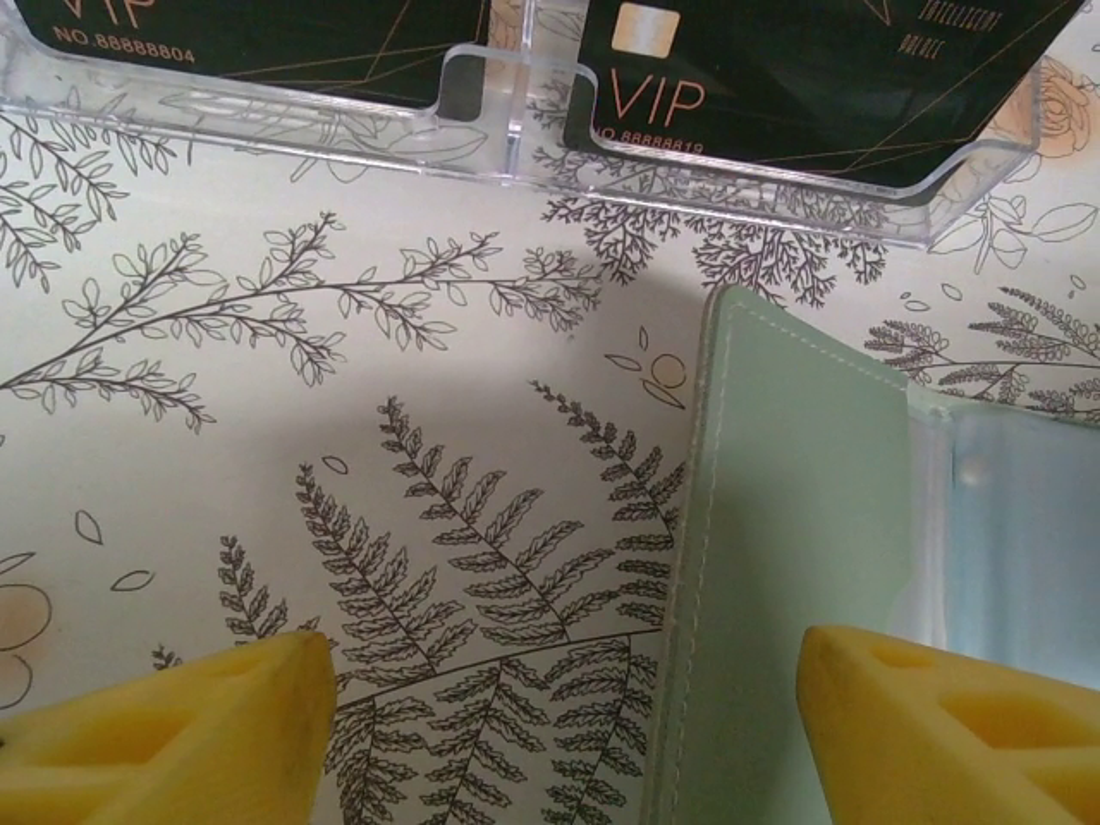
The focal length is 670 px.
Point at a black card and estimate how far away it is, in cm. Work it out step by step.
Location: (853, 90)
Edge pixels: (574, 94), (1009, 94)
Span in the image = 1009 − 574 = 435 px
Physical span ≈ 8.5 cm
Distance = focal length × physical span ÷ span in the image = 670 × 8.5 ÷ 435 = 13.1 cm
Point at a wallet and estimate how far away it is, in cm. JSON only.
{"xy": [865, 499], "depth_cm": 12.8}
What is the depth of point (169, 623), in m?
0.115
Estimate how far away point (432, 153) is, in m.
0.140
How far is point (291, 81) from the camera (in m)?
0.132
